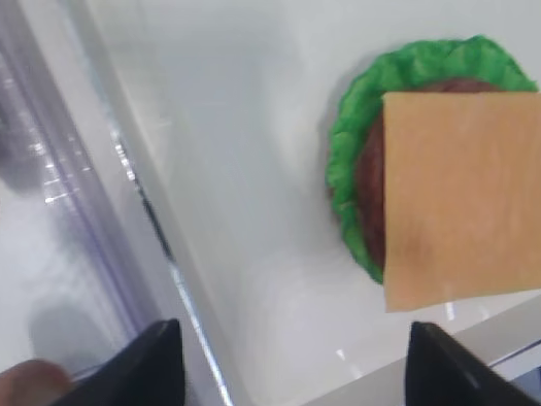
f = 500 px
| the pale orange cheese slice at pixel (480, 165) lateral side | Right. |
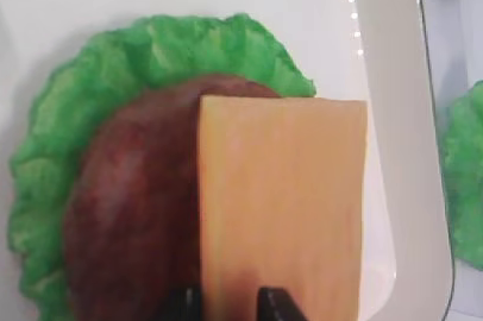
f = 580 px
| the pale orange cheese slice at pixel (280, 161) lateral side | Right. |
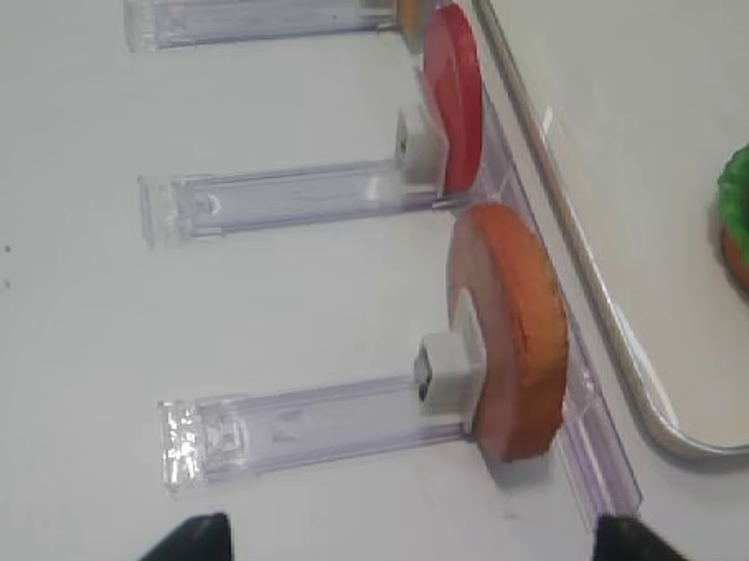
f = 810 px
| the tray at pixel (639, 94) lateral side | Right. |
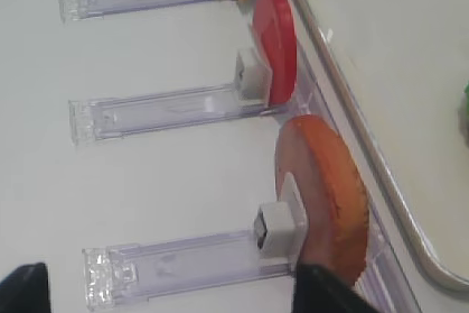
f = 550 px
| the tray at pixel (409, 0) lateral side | Right. |
